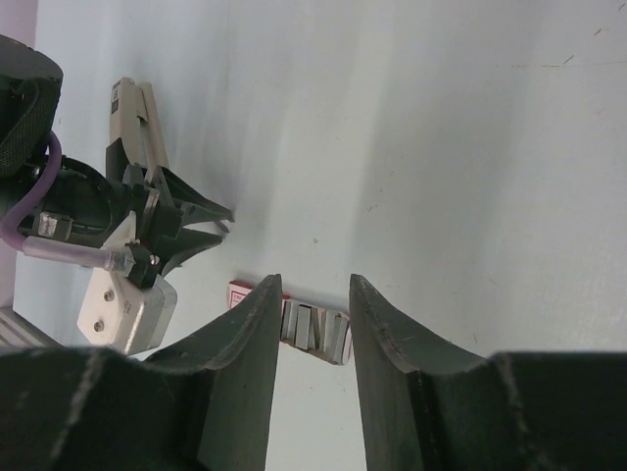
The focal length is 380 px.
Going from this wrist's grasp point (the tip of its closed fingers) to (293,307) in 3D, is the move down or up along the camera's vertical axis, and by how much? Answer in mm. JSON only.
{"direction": "down", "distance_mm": 43}

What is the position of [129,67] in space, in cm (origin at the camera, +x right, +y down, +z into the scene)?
(-24.4, -22.1, 49.1)

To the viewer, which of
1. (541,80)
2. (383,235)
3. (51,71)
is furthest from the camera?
(383,235)

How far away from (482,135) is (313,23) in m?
0.186

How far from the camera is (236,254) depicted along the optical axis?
0.376 m

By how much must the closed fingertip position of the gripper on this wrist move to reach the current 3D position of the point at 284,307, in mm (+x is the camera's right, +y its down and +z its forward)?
(-28, 43, 180)

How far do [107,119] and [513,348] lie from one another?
545mm

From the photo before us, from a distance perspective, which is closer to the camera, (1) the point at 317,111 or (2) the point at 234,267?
(1) the point at 317,111

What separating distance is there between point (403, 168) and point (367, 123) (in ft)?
0.161

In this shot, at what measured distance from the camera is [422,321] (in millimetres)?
279

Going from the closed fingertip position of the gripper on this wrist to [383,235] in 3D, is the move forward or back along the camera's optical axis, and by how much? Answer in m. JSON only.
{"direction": "forward", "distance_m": 0.147}

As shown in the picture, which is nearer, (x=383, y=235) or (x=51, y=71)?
(x=51, y=71)

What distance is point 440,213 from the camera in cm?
27.4

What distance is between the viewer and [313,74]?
33.6 centimetres

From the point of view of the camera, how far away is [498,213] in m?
0.254

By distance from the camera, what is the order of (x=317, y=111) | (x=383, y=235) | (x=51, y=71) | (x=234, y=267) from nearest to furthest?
1. (x=51, y=71)
2. (x=383, y=235)
3. (x=317, y=111)
4. (x=234, y=267)

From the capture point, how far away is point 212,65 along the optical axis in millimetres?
408

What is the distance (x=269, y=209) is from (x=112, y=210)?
13.7cm

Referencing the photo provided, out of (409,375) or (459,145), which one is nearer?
(409,375)

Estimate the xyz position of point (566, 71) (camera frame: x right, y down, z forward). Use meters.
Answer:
(0.154, -0.103, 0.234)

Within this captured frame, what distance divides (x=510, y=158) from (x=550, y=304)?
3.79 inches

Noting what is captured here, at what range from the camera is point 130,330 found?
0.701ft

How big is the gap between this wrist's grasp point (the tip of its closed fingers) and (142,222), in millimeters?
162

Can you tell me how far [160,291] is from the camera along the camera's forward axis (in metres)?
0.222

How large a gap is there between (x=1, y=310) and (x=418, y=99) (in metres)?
0.776

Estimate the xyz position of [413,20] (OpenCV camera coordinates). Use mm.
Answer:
(73, -165, 288)

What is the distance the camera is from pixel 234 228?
1.243ft
